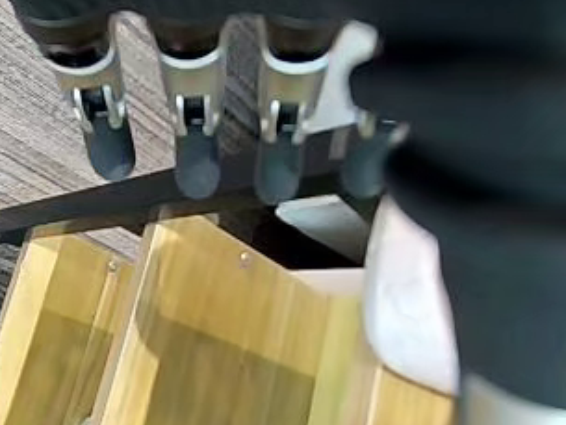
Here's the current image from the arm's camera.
**Is the gap between the camera and the surface at x=533, y=357 smaller than 0.9 inches? Write 1 for yes and 0 for no.**
0

**Report the depth value at the surface at x=453, y=104.**
2.0 inches.

**I'd like the distance from the camera to the surface at x=158, y=251.**
16.6 inches.

